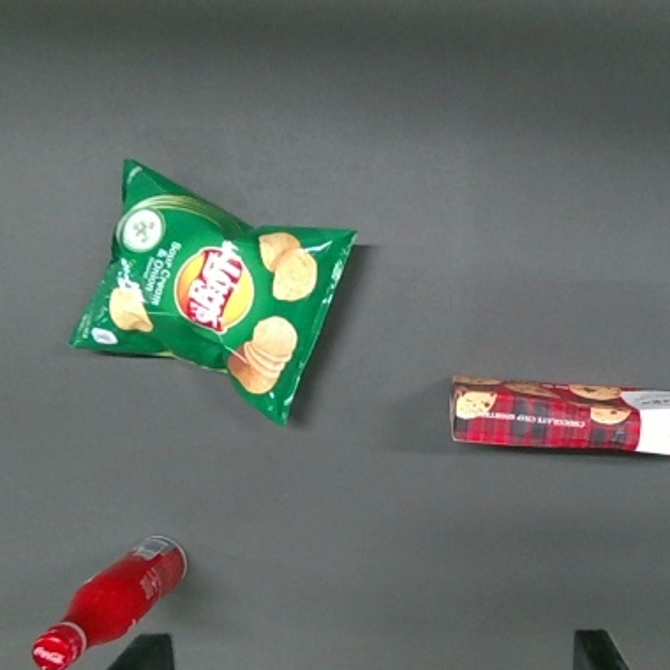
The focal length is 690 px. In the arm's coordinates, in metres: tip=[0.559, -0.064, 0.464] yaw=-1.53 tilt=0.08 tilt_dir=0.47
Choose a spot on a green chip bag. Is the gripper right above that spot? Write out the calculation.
Green chip bag: pixel (208, 290)
Where the gripper would land: (420, 425)
Offset right in the picture ≈ -0.161 m
Offset up in the picture ≈ 0.116 m
Picture right, in the arm's axes = (cos(yaw), sin(yaw)) = (cos(-1.53), sin(-1.53)) = (0.041, -0.999)
Picture up, in the arm's axes = (-sin(yaw), cos(yaw)) = (0.999, 0.041)
Move = offset right · picture right + offset up · picture up = -0.161 · (0.041, -0.999) + 0.116 · (0.999, 0.041) = (0.109, 0.166) m
Goal = tip + move = (0.559, -0.064) + (0.109, 0.166) = (0.668, 0.102) m
Distance to move = √(0.109² + 0.166²) = 0.199 m
Lined up (within 0.02 m)? 0.199 ≥ 0.02, so no
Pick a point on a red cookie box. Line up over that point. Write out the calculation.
Red cookie box: pixel (498, 413)
Where the gripper would land: (420, 425)
Offset right in the picture ≈ 0.062 m
Offset up in the picture ≈ 0.018 m
Picture right, in the arm's axes = (cos(yaw), sin(yaw)) = (cos(-1.53), sin(-1.53)) = (0.041, -0.999)
Picture up, in the arm's axes = (-sin(yaw), cos(yaw)) = (0.999, 0.041)
Move = offset right · picture right + offset up · picture up = 0.062 · (0.041, -0.999) + 0.018 · (0.999, 0.041) = (0.021, -0.061) m
Goal = tip + move = (0.559, -0.064) + (0.021, -0.061) = (0.580, -0.125) m
Distance to move = √(0.021² + (-0.061)²) = 0.065 m
Lined up already (within 0.02 m)? 0.065 ≥ 0.02, so no
